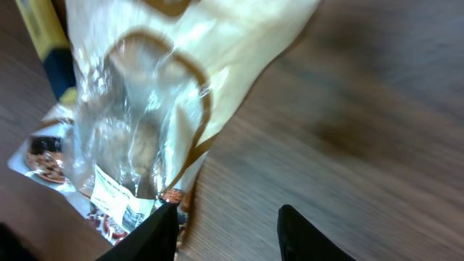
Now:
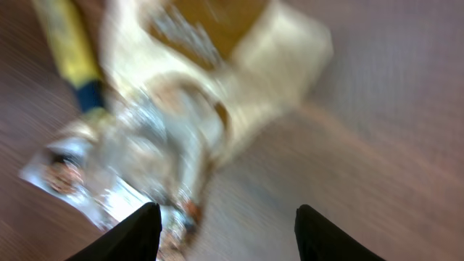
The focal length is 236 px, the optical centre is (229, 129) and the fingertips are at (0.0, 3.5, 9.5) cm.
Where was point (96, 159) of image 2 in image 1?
[72, 141]
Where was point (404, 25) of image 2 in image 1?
out of view
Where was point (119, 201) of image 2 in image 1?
[104, 194]
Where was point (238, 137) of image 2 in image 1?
[219, 92]
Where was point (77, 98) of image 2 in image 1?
[48, 78]
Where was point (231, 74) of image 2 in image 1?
[192, 9]
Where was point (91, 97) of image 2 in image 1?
[65, 76]
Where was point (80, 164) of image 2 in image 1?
[63, 151]
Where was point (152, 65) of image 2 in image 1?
[111, 24]
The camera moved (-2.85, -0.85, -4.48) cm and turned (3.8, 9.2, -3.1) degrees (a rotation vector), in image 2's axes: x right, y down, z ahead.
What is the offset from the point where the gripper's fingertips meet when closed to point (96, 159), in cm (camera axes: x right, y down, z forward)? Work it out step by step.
Match in image 1: (72, 141)
Lens distortion: small
With the camera's turn undone = (72, 141) rotated by (-3.8, -9.2, 3.1) degrees = (8, 149)
Parallax in x = 8 - 96 = -88 px
Pixels from centre = 8 - 229 = -221 px
Depth = (focal length × move right - pixels from centre × move ahead) / parallax = (236 × (-2.85) - (-221) × (-4.48)) / (-88) = (-672.6 - 990.08) / (-88) = -1662.68 / (-88) = 18.9 cm
Right of the camera = (x - centre x) × depth / focal length = (96 - 229) × 18.9 / 236 = -10.7 cm
Down from the camera = (y - centre y) × depth / focal length = (159 - 129) × 18.9 / 236 = 2.4 cm
From the fingertips = (right, down, depth) - fingertips = (-10.7, 2.4, 18.9) - (0.0, 3.5, 9.5) = (-10.7, -1.1, 9.4) cm
If I closed now, would that point be between the fingertips? no
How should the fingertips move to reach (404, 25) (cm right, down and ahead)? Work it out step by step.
Match in image 1: out of view, so can't triangulate
Depth by eye ≈ 13.7 cm
Right of the camera ≈ 10.3 cm
Down from the camera ≈ -6.1 cm
From the fingertips = (right, down, depth) - fingertips = (10.3, -6.1, 13.7) - (0.0, 3.5, 9.5) = (10.3, -9.6, 4.2) cm
If I closed now, would that point be between the fingertips? no
